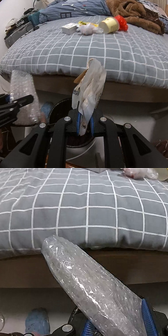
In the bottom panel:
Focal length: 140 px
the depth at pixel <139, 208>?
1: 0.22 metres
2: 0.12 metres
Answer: 1
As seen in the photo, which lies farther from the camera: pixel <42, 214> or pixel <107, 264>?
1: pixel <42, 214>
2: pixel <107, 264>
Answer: 2
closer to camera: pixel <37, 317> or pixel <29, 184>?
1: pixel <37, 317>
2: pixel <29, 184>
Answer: 2
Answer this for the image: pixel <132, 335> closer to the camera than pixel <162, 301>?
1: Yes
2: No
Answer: 1
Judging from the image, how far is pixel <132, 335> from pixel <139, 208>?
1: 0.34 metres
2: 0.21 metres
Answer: 2
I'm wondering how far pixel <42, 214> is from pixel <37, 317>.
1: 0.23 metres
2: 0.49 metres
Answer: 2
